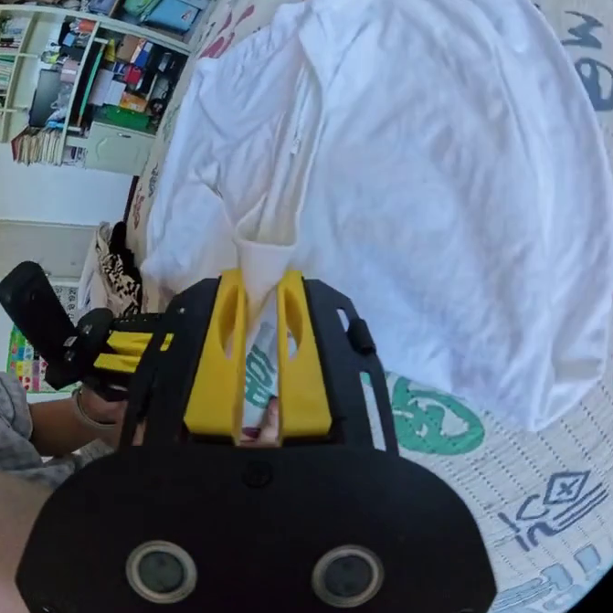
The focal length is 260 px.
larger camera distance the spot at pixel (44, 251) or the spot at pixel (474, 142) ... The spot at pixel (44, 251).
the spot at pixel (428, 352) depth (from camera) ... 0.4 feet.
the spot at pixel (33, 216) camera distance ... 4.5 feet.
